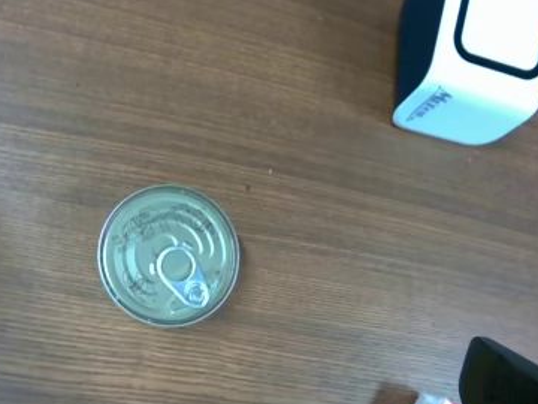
Say whether the barcode scanner @ <484, 32> is less than 40 centimetres from the pincer tips.
[A] Yes
[B] No

A

Forward distance along the approach axis, fingertips to the tin can @ <171, 256>?
[A] 43.7 centimetres
[B] 14.7 centimetres
[C] 25.3 centimetres

B

gripper to the tin can @ <171, 256>: go left or go right?
[A] right
[B] left

B

